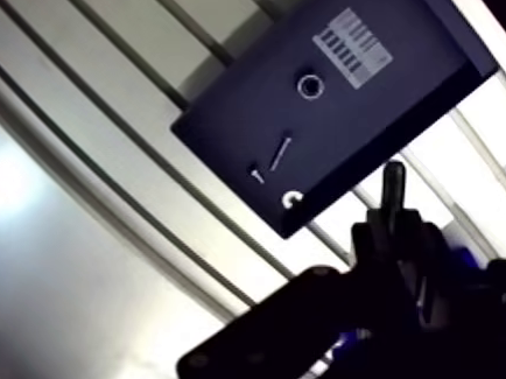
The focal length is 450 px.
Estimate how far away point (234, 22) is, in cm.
30.9
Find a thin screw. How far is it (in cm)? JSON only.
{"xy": [278, 154], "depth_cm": 34.0}
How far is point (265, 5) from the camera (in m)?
0.309
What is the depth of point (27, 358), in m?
0.442
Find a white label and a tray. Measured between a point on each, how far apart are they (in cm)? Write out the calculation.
White label: pixel (356, 44), depth ≈ 30.9 cm
Tray: pixel (405, 69), depth ≈ 31.7 cm
Offset in the image plane ≈ 4.0 cm
Depth offset = 31.7 - 30.9 = 0.8 cm
Distance = sqrt(offset in the image plane^2 + depth offset^2) = sqrt(4.0^2 + 0.8^2) = 4.1 cm
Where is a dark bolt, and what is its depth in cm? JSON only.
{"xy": [393, 187], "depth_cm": 17.4}
